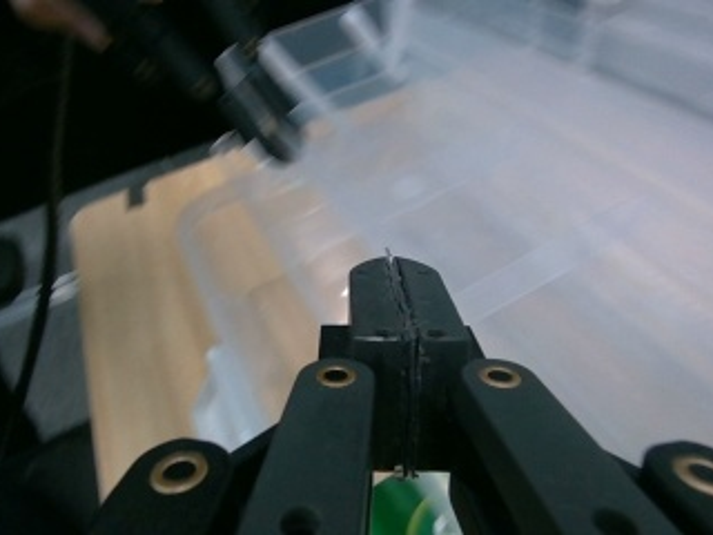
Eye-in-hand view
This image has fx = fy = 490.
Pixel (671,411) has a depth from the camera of 10 in.
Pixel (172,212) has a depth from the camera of 20 in.
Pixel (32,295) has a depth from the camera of 55 in.
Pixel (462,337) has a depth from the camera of 3 in.
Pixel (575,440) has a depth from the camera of 2 in.
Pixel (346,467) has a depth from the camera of 2 in.
